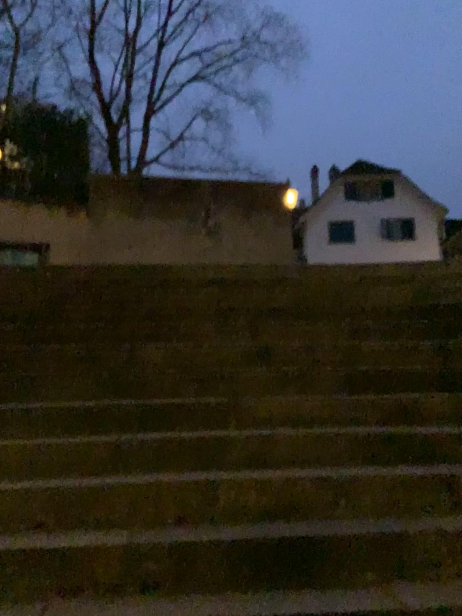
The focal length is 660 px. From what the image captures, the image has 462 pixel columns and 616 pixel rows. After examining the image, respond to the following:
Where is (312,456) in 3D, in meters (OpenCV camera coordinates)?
(0.40, 0.72, 3.25)

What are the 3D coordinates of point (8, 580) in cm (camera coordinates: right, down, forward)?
(-82, 100, 246)

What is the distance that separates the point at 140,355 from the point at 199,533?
6.02ft

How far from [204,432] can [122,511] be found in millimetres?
750

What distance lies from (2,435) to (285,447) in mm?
1424

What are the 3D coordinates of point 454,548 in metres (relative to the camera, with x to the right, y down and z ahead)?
(0.89, 0.96, 2.68)

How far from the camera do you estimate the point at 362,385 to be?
3897 millimetres

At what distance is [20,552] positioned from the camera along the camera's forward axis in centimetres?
256

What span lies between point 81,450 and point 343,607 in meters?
1.47

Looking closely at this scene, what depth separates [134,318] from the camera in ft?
16.2

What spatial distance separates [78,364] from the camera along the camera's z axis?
13.6 ft

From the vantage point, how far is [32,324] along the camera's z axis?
15.4 ft

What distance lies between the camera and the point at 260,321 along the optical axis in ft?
16.1

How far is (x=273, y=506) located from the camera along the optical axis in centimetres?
288

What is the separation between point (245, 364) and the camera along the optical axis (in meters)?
4.24

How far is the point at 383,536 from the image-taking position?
2.71 metres
